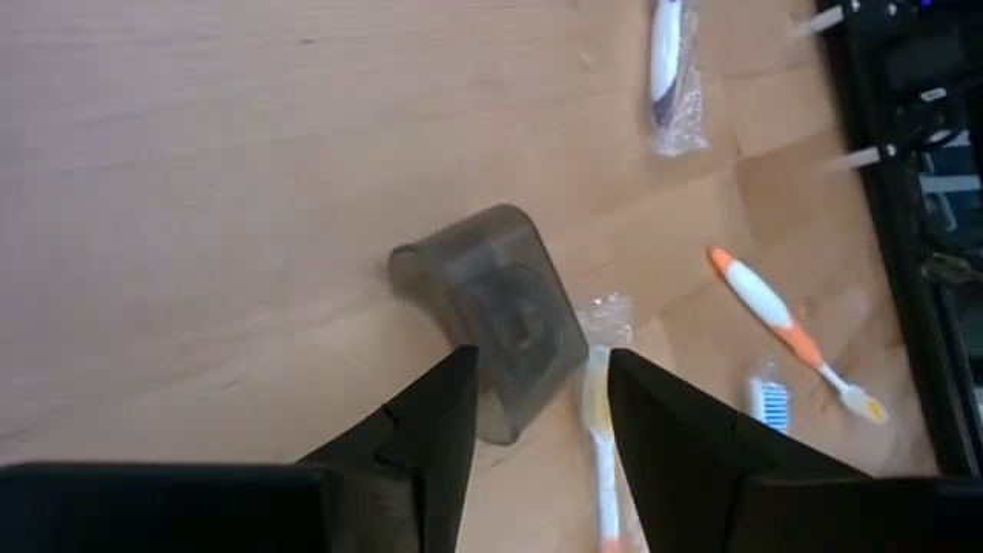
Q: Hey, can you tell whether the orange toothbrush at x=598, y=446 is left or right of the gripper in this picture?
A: right
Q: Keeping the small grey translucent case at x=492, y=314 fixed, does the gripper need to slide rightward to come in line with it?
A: nope
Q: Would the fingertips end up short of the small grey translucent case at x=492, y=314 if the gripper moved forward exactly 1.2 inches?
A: nope
